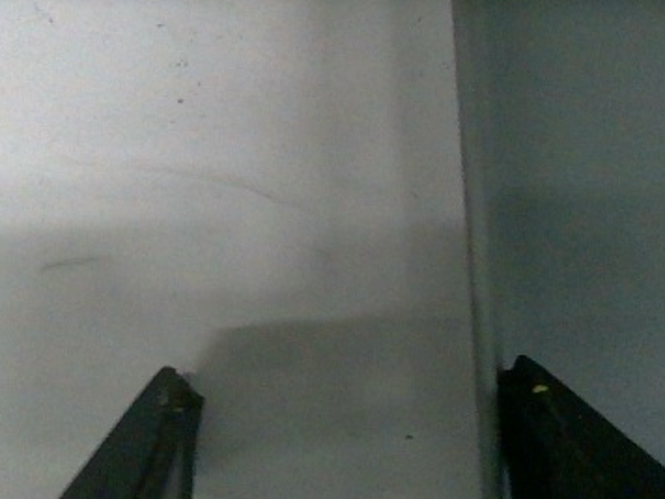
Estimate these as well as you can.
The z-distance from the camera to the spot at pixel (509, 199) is 11.1 centimeters.
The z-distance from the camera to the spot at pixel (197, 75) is 10.8 centimeters.
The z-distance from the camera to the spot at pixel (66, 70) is 10.6 centimeters.
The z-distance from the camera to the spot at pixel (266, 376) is 10.4 centimeters.
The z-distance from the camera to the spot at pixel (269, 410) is 10.4 centimeters.
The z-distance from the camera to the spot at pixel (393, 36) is 11.4 centimeters.
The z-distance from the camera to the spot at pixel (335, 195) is 10.8 centimeters.
